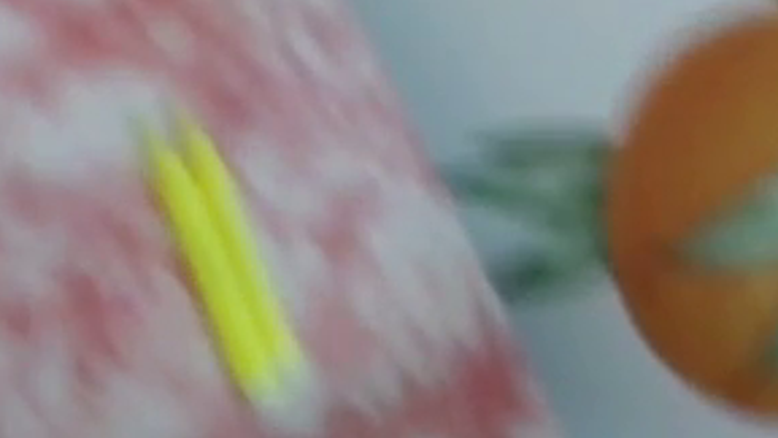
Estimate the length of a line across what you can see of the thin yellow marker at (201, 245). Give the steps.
Actual span ≈ 11.6 cm
Edge pixels: (156, 134), (262, 397)
Span in pixels = √((262 − 156)² + (397 − 134)²) = 284 px
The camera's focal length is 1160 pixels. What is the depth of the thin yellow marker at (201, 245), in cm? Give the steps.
Depth = focal length × actual span ÷ span in pixels = 1160 × 11.6 ÷ 284 = 47.4 cm
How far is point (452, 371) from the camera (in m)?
0.604
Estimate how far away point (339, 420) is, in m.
0.510
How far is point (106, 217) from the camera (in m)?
0.440
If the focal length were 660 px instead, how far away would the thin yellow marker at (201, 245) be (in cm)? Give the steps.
Depth = focal length × actual span ÷ span in pixels = 660 × 11.6 ÷ 284 = 27.0 cm
